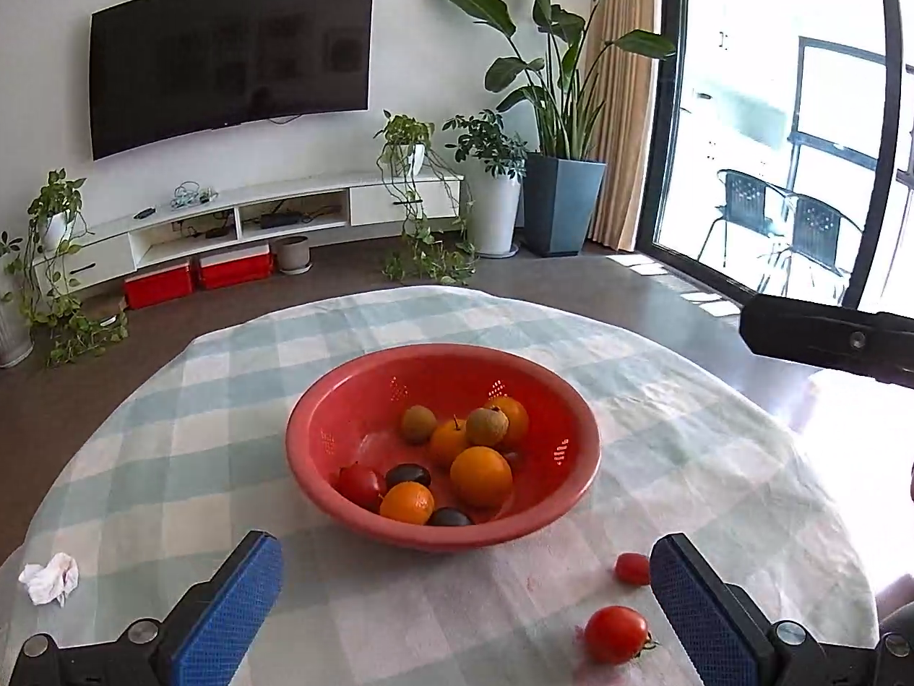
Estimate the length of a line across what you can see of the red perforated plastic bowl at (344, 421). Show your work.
True size ≈ 18.6 cm
Edges: (286, 447), (600, 447)
Apparent size = 600 − 286 = 314 px
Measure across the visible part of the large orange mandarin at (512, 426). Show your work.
True size ≈ 3.6 cm
Edges: (503, 396), (518, 444)
Apparent size = √((518 − 503)² + (444 − 396)²) = 50 px
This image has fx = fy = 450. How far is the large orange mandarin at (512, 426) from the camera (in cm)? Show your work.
Depth = focal length × true size / apparent size = 450 × 3.6 / 50 = 32.4 cm
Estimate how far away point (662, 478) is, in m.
0.318
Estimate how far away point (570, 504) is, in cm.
22.2
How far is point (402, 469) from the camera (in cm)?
28.5
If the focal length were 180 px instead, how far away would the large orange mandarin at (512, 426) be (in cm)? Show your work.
Depth = focal length × true size / apparent size = 180 × 3.6 / 50 = 13.0 cm
